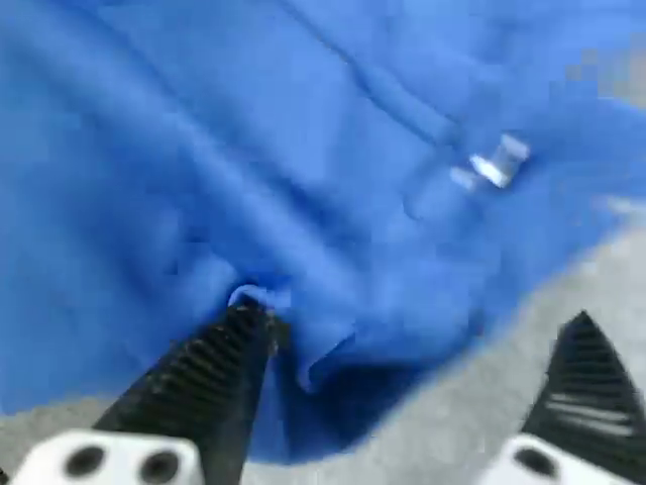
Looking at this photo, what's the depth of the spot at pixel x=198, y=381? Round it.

Approx. 9 centimetres

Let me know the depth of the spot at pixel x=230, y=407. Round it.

Approx. 9 centimetres

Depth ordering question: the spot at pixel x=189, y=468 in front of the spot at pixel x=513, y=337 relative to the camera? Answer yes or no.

Yes

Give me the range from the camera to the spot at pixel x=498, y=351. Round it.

Approx. 19 centimetres

